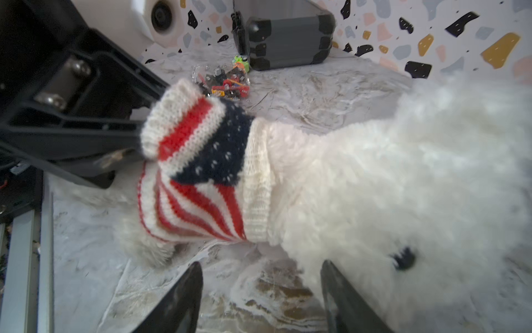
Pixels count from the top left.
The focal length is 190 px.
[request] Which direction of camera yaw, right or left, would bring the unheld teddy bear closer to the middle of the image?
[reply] right
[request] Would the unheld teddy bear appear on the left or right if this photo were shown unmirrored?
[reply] right
